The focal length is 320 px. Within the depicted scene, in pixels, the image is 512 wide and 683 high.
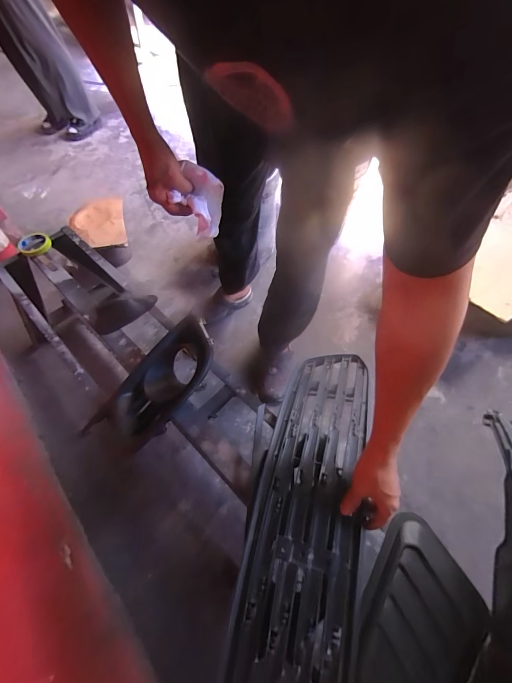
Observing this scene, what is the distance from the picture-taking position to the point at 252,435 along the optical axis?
993 millimetres

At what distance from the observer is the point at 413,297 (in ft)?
1.080

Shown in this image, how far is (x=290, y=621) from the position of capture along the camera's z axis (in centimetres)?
43.6

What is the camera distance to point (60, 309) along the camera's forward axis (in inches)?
43.81

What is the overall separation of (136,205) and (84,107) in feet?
3.033

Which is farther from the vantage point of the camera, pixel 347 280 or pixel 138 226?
pixel 138 226

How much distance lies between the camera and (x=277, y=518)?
1.621 ft

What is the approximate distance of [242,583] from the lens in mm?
447

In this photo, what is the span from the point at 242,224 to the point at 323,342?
1.660 ft

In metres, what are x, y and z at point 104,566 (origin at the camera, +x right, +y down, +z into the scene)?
(-0.371, 0.551, 0.764)

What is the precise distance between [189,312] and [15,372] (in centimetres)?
64.0

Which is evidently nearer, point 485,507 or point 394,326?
point 394,326

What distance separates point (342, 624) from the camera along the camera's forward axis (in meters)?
0.450

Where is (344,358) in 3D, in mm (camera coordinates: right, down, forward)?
(198, 40, 720)

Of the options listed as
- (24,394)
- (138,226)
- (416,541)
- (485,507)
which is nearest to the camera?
(416,541)

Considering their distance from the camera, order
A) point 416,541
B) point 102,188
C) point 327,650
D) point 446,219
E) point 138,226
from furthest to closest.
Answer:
point 102,188, point 138,226, point 416,541, point 327,650, point 446,219

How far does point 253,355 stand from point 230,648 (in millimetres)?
845

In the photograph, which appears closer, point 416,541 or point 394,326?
point 394,326

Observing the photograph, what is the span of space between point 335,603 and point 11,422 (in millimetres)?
1039

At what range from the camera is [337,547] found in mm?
494

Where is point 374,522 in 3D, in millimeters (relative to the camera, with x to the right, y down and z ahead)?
(193, 295, 517)

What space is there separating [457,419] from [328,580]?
28.98 inches

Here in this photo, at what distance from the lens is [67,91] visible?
1.878 m
